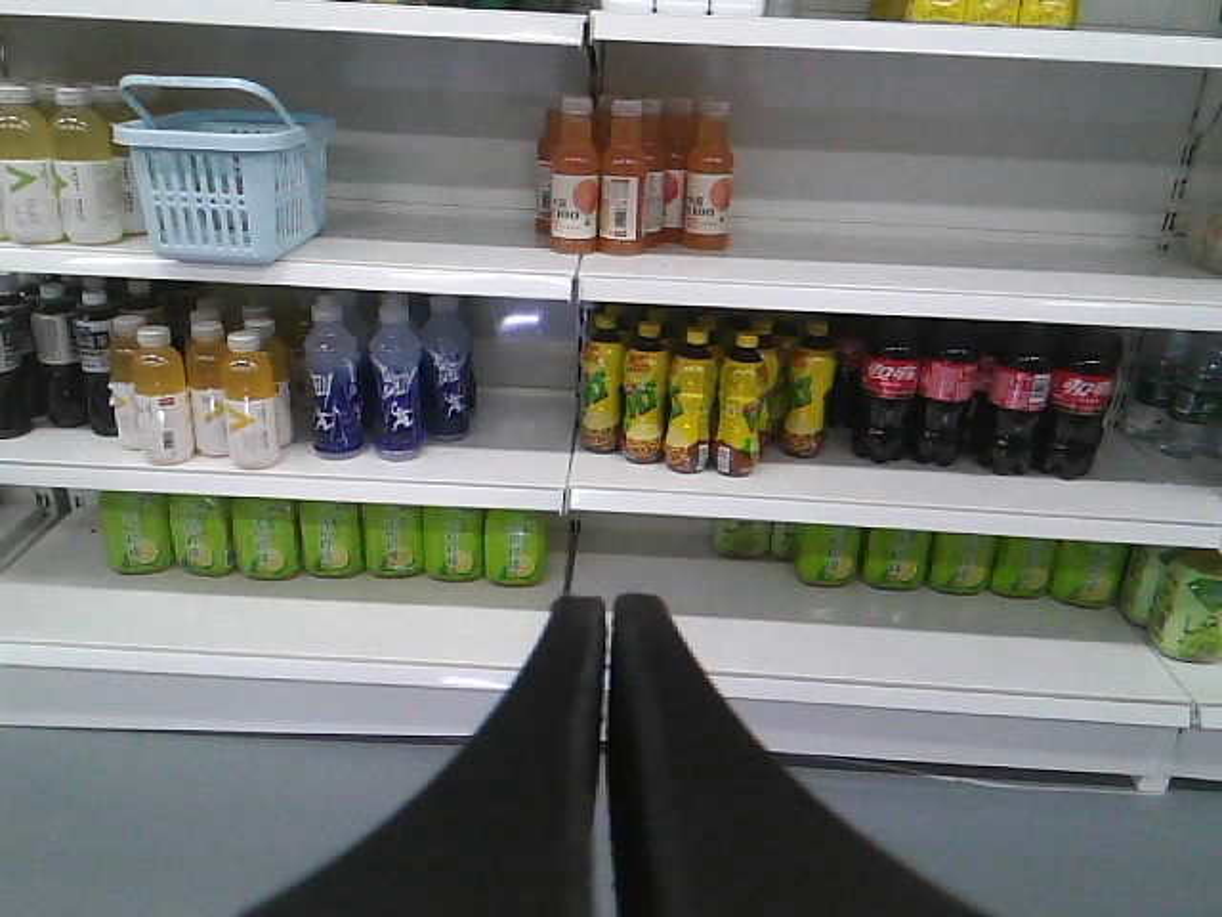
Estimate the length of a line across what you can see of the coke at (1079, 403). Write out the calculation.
Real size ~ 7.4 cm
Edges: (1051, 396), (1104, 411)
Apparent size = sqrt((1104 - 1051)**2 + (411 - 396)**2) = 55 px
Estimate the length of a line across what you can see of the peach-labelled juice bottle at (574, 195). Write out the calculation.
Real size ~ 19.8 cm
Edges: (573, 253), (578, 96)
Apparent size = sqrt((578 - 573)**2 + (253 - 96)**2) = 157 px
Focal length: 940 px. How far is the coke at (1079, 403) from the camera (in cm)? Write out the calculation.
Distance from the camera = focal length * real size / apparent size = 940 * 7.4 / 55 = 126.5 cm
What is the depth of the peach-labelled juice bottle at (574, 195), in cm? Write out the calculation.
Distance from the camera = focal length * real size / apparent size = 940 * 19.8 / 157 = 118.5 cm
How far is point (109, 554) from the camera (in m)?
1.503
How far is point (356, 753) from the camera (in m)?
1.393
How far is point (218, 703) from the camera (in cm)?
139.5
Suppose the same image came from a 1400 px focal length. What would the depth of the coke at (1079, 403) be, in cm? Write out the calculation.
Distance from the camera = focal length * real size / apparent size = 1400 * 7.4 / 55 = 188.4 cm
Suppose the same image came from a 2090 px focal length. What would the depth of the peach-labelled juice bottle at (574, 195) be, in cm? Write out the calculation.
Distance from the camera = focal length * real size / apparent size = 2090 * 19.8 / 157 = 263.6 cm
